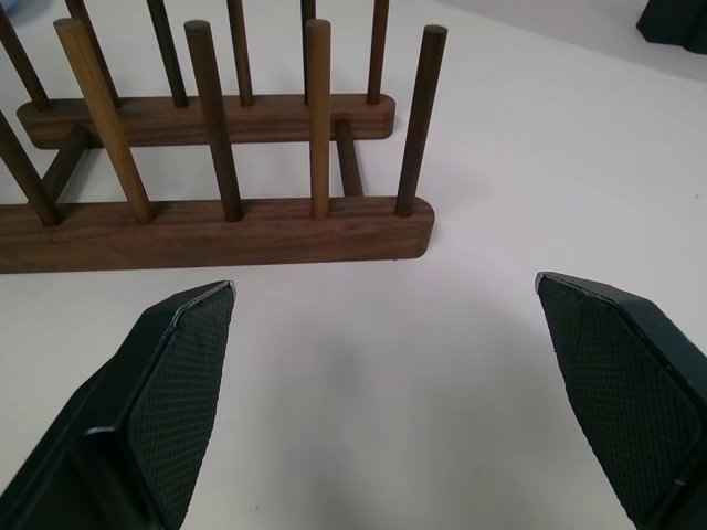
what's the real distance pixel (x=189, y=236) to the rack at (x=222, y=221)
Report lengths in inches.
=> 0.6 in
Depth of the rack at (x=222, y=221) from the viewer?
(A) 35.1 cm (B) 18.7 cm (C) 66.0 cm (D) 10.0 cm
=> B
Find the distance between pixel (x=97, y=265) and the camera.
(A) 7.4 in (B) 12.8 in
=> A
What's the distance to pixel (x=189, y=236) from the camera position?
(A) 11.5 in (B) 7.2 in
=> B
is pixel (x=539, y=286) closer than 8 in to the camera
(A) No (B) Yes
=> B
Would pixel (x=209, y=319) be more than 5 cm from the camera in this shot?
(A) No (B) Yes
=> B
